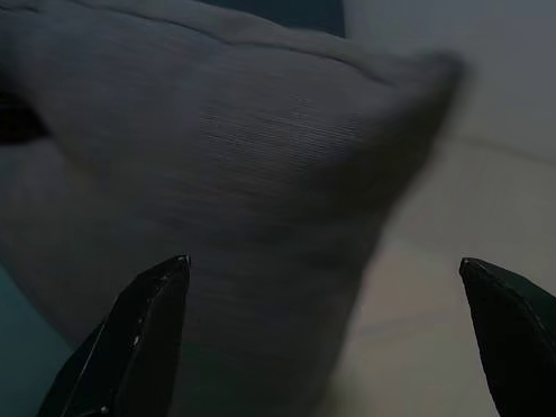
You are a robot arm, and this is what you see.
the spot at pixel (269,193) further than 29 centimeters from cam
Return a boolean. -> False
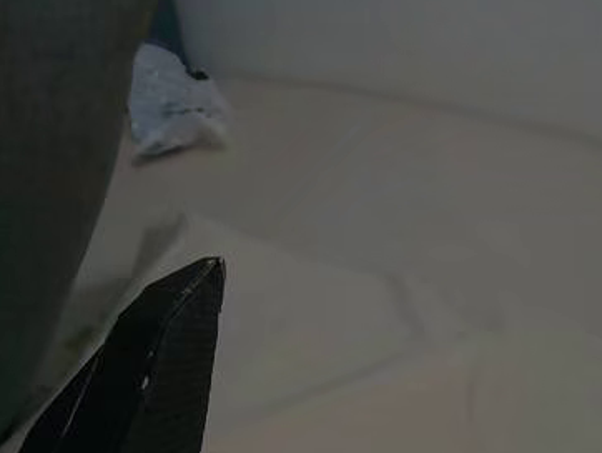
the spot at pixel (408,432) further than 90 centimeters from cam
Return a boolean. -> False
